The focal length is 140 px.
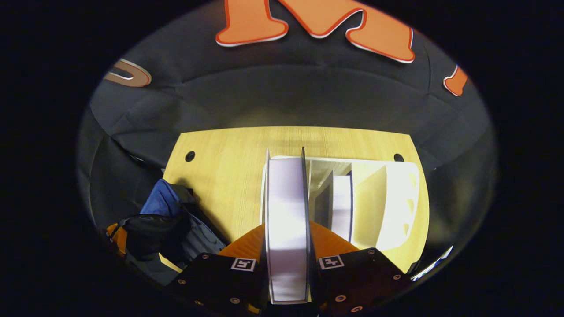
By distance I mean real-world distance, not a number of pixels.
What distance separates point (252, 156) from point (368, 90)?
42.0 cm

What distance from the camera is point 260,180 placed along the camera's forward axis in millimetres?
439

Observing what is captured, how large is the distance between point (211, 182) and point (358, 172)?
1.507ft

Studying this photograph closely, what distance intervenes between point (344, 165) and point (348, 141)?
268 mm

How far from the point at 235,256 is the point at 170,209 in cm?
36.1

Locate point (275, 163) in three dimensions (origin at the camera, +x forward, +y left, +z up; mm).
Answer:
(144, 7, -1)

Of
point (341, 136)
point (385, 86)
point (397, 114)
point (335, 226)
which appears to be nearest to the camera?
point (335, 226)

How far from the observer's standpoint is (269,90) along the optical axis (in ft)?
0.947

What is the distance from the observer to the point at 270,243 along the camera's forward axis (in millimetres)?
103

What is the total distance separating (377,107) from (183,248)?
0.813 meters

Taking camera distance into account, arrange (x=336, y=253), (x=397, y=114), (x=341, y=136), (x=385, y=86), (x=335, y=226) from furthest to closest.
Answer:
1. (x=341, y=136)
2. (x=397, y=114)
3. (x=385, y=86)
4. (x=335, y=226)
5. (x=336, y=253)

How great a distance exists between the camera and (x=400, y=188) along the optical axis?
0.215m

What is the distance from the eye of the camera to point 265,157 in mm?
472

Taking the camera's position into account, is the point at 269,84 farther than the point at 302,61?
Yes

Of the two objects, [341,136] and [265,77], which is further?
[341,136]

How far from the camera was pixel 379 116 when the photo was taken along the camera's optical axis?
1.146 feet

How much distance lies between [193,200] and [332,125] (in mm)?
557

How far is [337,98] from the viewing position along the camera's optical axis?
0.301 meters

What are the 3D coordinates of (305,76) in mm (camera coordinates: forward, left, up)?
(231, -46, 198)

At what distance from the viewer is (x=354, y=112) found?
363 millimetres

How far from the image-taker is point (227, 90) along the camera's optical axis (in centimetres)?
28.2

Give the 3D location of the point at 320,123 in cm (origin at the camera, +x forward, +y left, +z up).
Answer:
(46.8, -13.5, 15.7)
